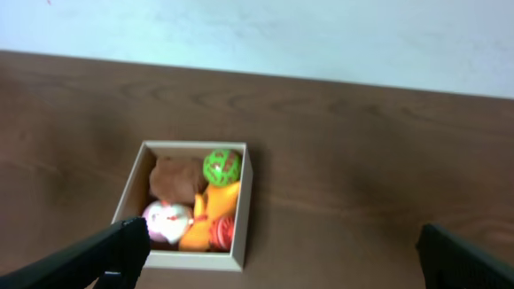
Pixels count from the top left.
Distance from the fingertips to the green ball: 15.3 inches.
For alignment with the orange toy, the direction of travel is left.
To be level with the orange toy, the gripper must still advance 12.7 inches.
